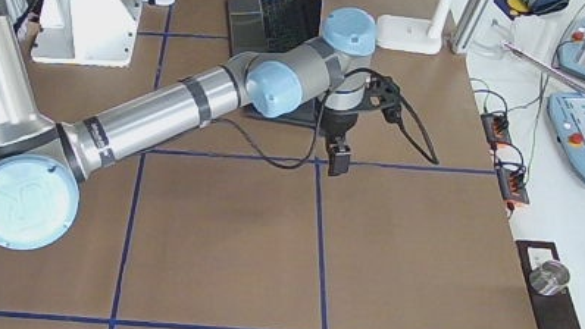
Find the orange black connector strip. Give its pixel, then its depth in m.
(513, 181), 1.284 m
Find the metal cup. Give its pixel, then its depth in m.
(551, 276), 1.088 m
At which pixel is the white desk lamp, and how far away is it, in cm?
(396, 34), 145.0 cm
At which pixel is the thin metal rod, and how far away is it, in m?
(566, 77), 1.515 m
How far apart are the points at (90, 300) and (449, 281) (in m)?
0.70
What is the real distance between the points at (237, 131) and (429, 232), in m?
0.48
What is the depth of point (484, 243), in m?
1.12
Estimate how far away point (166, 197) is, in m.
1.19
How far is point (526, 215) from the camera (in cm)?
127.4
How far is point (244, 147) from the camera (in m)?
1.26
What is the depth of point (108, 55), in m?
1.41
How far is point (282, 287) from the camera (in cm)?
106.3
